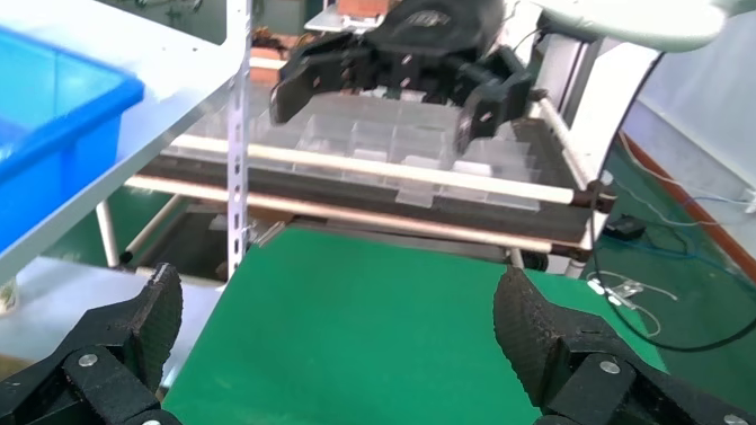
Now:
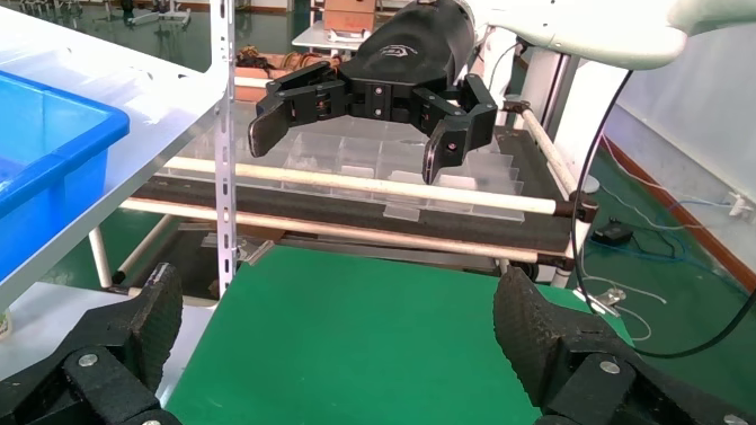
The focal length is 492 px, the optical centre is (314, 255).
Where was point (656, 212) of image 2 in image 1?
[669, 208]
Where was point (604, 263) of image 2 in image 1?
[616, 257]
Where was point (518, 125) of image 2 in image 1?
[535, 114]
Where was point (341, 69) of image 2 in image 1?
[368, 36]
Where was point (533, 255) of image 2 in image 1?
[547, 245]
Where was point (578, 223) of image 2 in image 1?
[596, 213]
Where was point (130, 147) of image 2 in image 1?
[142, 117]
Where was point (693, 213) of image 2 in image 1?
[708, 210]
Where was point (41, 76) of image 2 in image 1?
[52, 40]
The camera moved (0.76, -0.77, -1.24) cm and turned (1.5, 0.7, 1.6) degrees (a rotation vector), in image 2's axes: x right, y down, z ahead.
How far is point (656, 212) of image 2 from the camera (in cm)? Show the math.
Same point in image 1: (669, 208)
Lens distortion: small
With the camera's turn undone = (669, 208) rotated by (-1.5, -0.7, -1.6) degrees = (658, 212)
Parallax in x = 658 - 656 = 2 px, too small to triangulate
Depth by eye ~ 278.1 cm
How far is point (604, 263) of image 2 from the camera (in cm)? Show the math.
Same point in image 1: (616, 257)
Lens distortion: small
With the camera's turn undone = (616, 257) rotated by (-1.5, -0.7, -1.6) degrees = (608, 262)
Parallax in x = 608 - 604 = 4 px, too small to triangulate
Depth by eye ~ 234.4 cm
